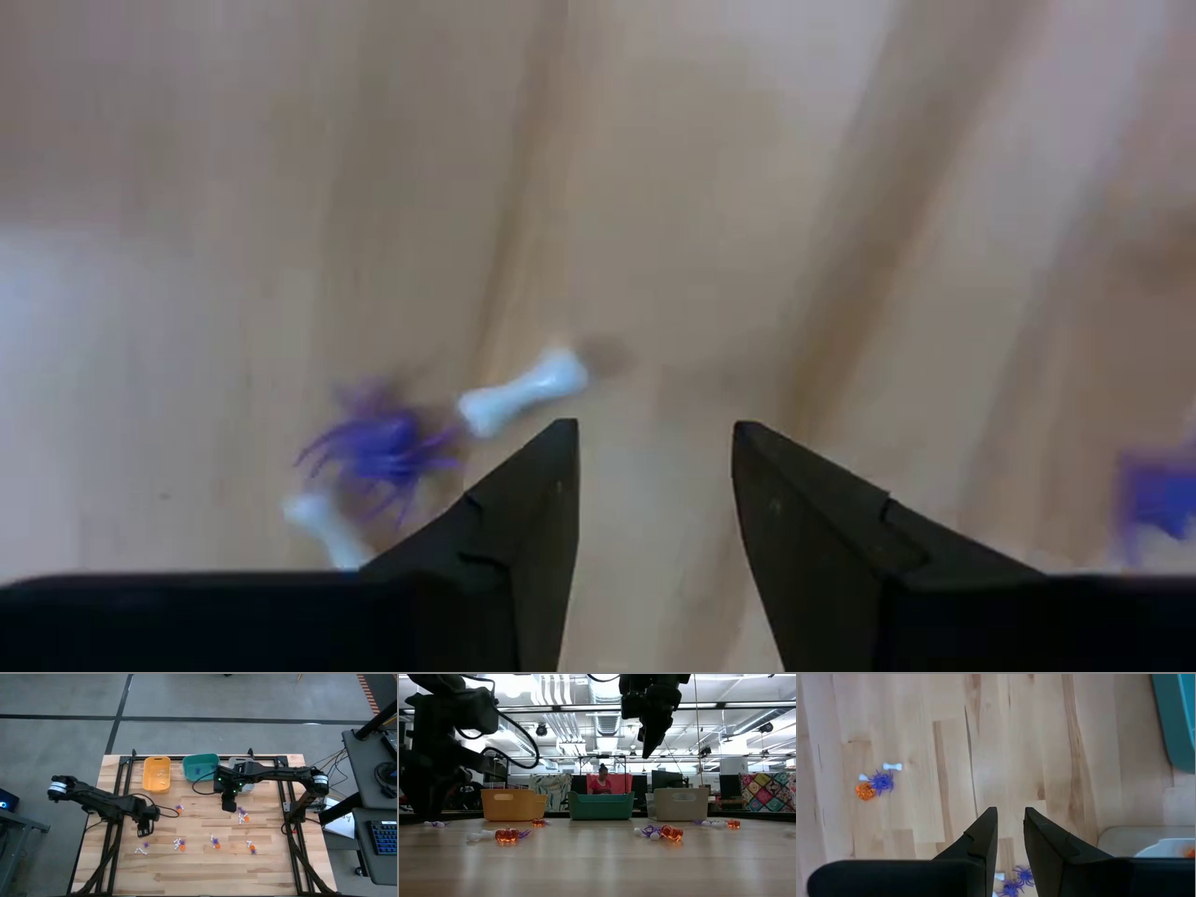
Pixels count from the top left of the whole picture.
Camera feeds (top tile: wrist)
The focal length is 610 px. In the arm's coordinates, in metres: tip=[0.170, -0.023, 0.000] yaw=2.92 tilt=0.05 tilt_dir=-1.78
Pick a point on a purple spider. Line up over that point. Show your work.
Purple spider: pixel (378, 447)
Spot straight below the gripper: (654, 418)
Gap right in the picture ≈ -0.056 m
Gap up in the picture ≈ -0.005 m
Picture right, in the arm's axes = (cos(yaw), sin(yaw)) = (cos(2.92), sin(2.92)) = (-0.976, 0.220)
Picture up, in the arm's axes = (-sin(yaw), cos(yaw)) = (-0.220, -0.976)
Move = gap right × picture right + gap up × picture up = -0.056 × (-0.976, 0.220) + (-0.005) × (-0.220, -0.976) = (0.056, -0.007) m
Target = tip + move = (0.170, -0.023) + (0.056, -0.007) = (0.226, -0.030) m
Distance to move = √(0.056² + (-0.007)²) = 0.056 m
Lined up to begin with (within 0.02 m)? 0.056 ≥ 0.02, so no
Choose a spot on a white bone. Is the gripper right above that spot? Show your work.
White bone: pixel (524, 388)
Spot straight below the gripper: (654, 418)
Gap right in the picture ≈ -0.025 m
Gap up in the picture ≈ 0.008 m
Picture right, in the arm's axes = (cos(yaw), sin(yaw)) = (cos(2.92), sin(2.92)) = (-0.976, 0.220)
Picture up, in the arm's axes = (-sin(yaw), cos(yaw)) = (-0.220, -0.976)
Move = gap right × picture right + gap up × picture up = -0.025 × (-0.976, 0.220) + 0.008 × (-0.220, -0.976) = (0.023, -0.013) m
Target = tip + move = (0.170, -0.023) + (0.023, -0.013) = (0.193, -0.036) m
Distance to move = √(0.023² + (-0.013)²) = 0.026 m
Lined up (within 0.02 m)? 0.026 ≥ 0.02, so no
